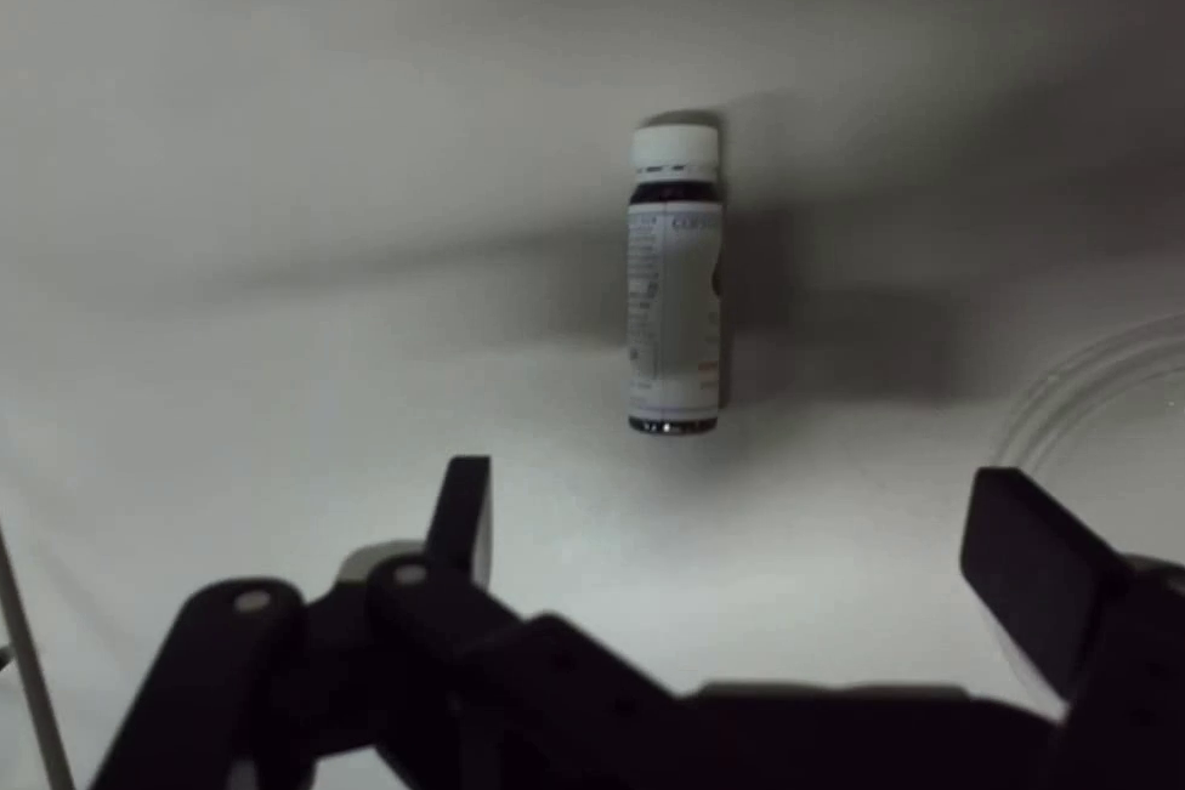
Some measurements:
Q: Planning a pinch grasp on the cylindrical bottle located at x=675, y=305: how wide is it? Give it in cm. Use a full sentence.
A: To fit around the cylindrical bottle located at x=675, y=305, the fingers should spread 2.5 centimetres.
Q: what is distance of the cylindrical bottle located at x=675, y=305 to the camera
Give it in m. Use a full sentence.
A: The camera sees the cylindrical bottle located at x=675, y=305 at a depth of 0.236 metres.
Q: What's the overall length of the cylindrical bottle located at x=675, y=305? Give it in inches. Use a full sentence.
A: At full length, the cylindrical bottle located at x=675, y=305 measures close to 3.4 inches.
